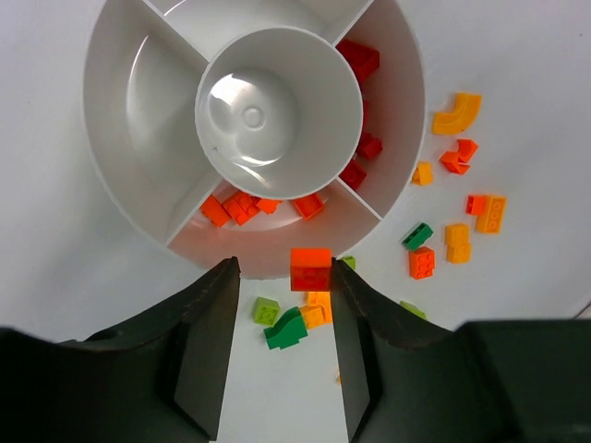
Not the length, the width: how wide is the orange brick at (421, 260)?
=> Best guess: 0.8 in.
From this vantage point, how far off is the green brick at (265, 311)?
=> About 10.7 in from the camera.
